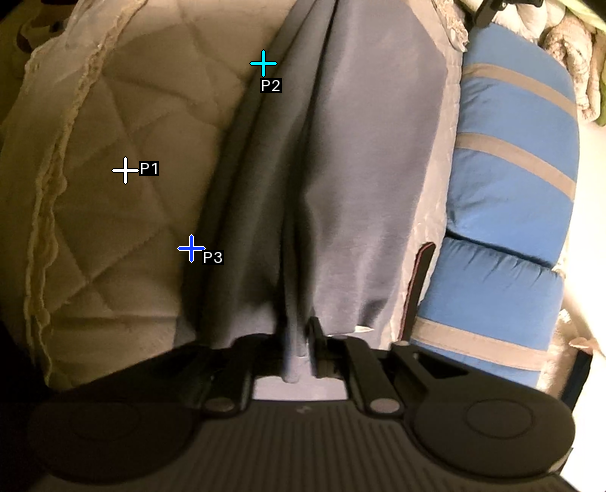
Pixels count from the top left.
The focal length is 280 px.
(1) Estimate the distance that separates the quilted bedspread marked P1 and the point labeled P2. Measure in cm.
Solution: 8.4cm
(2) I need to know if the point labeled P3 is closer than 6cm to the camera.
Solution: no
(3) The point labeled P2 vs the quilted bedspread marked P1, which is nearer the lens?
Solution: the quilted bedspread marked P1
